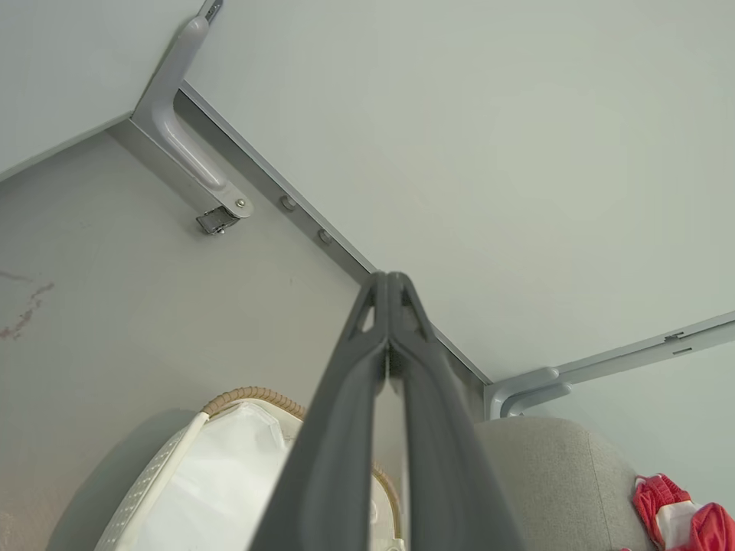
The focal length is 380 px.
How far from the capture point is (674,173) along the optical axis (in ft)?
1.701

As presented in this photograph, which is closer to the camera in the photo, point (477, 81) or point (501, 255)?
point (477, 81)

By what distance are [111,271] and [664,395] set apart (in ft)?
3.653

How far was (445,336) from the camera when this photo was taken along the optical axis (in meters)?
0.861

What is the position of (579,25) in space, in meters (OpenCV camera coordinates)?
(0.262, -0.310, 0.430)

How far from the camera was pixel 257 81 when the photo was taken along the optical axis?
567 mm

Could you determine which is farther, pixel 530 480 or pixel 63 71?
pixel 530 480

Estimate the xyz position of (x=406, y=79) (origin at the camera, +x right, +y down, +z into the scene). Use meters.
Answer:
(0.058, -0.282, 0.518)

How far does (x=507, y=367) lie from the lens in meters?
0.880

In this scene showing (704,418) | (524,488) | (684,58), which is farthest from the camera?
(704,418)

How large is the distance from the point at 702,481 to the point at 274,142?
57.87 inches

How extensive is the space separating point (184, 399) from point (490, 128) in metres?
0.565

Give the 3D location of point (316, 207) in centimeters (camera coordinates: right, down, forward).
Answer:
(-9.4, -13.0, 70.0)

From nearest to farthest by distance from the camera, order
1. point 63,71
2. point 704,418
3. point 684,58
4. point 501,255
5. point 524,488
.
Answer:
1. point 63,71
2. point 684,58
3. point 524,488
4. point 501,255
5. point 704,418

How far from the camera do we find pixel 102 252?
0.482m

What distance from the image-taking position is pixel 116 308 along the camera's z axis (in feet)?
1.537

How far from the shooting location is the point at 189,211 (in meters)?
0.598

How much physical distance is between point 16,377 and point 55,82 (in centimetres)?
29.3

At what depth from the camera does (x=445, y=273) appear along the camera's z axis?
735mm

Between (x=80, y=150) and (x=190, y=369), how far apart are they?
0.344 m

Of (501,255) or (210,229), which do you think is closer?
(210,229)

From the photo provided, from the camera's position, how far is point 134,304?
486 mm

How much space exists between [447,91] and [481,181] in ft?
0.503
